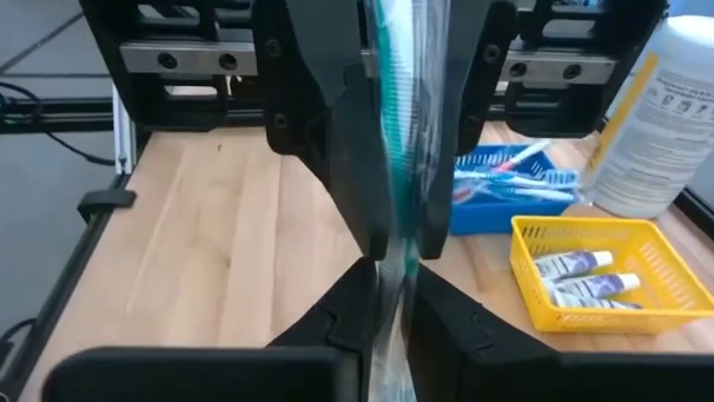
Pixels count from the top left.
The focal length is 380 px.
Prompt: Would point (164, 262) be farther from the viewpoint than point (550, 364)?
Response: Yes.

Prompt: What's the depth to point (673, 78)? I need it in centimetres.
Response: About 38.6 cm.

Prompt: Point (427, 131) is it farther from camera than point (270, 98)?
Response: No.

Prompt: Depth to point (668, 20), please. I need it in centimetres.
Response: About 40.5 cm.

